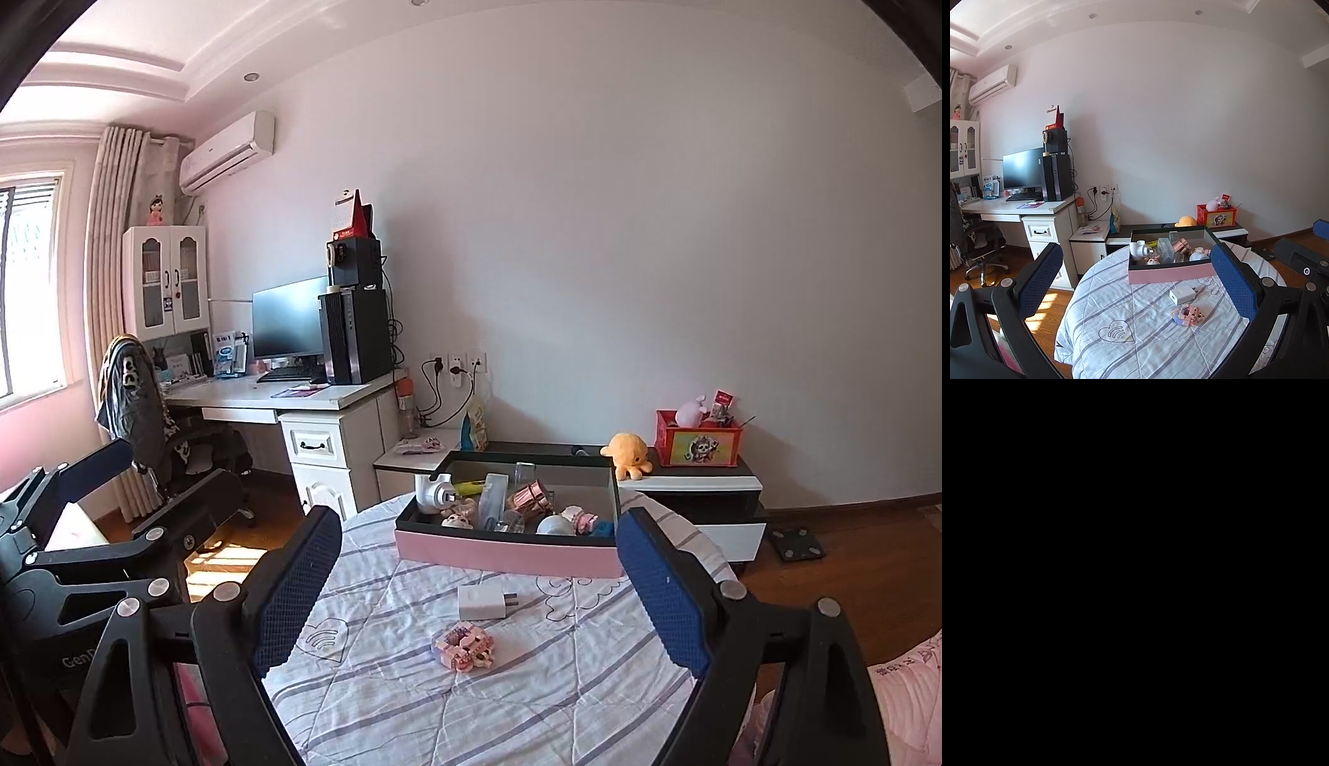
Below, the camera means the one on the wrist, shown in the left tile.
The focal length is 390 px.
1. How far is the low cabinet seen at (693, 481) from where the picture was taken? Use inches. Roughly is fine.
Roughly 46 in.
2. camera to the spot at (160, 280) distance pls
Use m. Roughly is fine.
Roughly 1.73 m.
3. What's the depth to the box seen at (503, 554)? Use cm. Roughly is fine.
Roughly 42 cm.
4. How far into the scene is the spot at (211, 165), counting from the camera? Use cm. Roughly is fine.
Roughly 172 cm.
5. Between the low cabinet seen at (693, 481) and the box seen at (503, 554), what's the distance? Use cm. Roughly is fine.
Roughly 105 cm.
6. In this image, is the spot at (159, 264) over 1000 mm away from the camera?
Yes.
